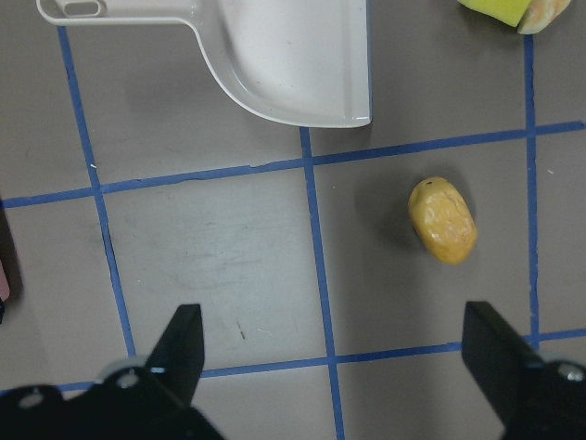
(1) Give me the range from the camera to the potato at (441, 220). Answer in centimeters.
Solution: 43.0 cm
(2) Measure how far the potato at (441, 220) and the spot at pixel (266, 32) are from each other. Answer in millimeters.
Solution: 259 mm
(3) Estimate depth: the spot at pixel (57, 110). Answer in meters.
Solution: 0.476 m
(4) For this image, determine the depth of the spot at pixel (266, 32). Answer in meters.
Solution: 0.434 m
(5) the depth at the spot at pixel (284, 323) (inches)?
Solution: 19.4 in
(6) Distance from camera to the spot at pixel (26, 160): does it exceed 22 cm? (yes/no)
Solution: Yes
